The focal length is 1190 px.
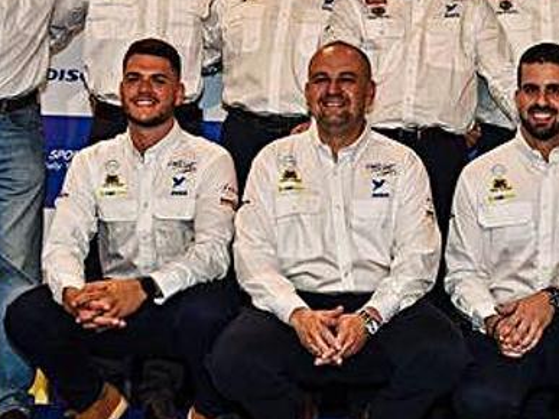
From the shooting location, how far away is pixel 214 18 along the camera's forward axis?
4632 millimetres

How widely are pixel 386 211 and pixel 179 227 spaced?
27.7 inches

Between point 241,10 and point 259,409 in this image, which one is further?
point 241,10

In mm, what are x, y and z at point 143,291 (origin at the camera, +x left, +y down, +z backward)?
(416, 252, -3750)

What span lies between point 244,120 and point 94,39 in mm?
638

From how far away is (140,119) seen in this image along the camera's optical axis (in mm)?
4000

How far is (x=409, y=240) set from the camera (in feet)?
12.3

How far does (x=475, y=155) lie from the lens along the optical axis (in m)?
4.69

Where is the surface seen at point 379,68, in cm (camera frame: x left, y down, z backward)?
(-37, -53, -441)

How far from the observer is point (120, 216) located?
4.03m

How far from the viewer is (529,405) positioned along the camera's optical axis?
13.1ft

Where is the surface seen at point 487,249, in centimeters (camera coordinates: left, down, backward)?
(-68, 13, -383)

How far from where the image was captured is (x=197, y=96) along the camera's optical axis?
14.9ft

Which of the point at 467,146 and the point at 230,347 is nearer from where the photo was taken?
the point at 230,347

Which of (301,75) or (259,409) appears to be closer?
(259,409)

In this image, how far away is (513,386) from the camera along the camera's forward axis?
3.49 metres

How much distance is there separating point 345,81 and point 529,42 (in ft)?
3.21

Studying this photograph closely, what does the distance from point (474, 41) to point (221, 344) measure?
5.26ft

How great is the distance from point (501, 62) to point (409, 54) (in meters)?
0.35

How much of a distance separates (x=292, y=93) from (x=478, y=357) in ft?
4.44

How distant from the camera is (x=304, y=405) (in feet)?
11.9
